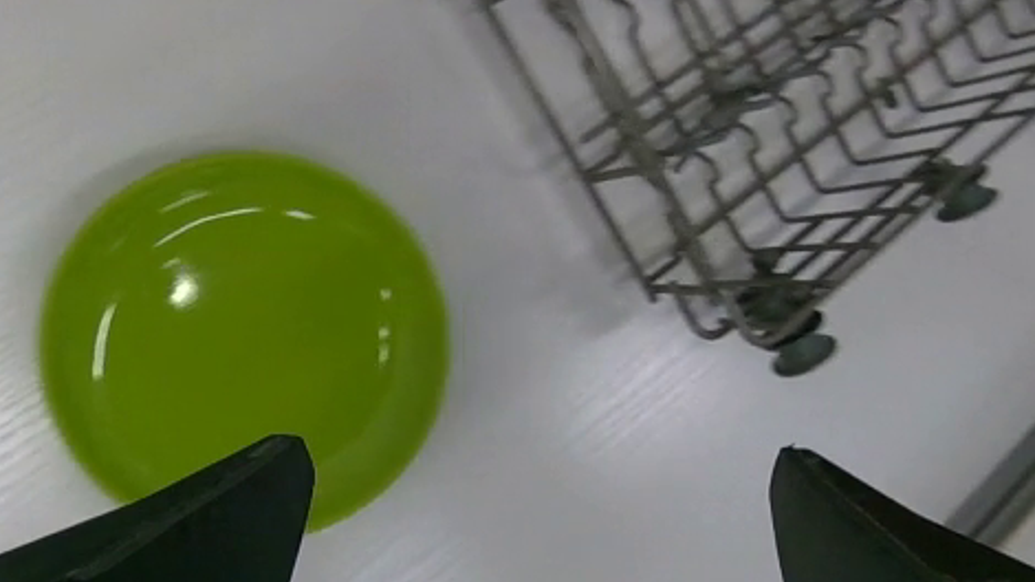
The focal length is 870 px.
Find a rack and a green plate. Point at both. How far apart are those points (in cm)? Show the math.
Rack: pixel (760, 120), depth ≈ 44.3 cm
Green plate: pixel (243, 300), depth ≈ 33.8 cm
Gap in the image plane ≈ 24.7 cm
Depth gap = 44.3 − 33.8 = 10.5 cm
Total distance = √(gap in the image plane² + depth gap²) = √(24.7² + 10.5²) = 26.8 cm
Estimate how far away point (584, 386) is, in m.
0.42
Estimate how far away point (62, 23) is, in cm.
30.6
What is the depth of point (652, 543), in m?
0.44
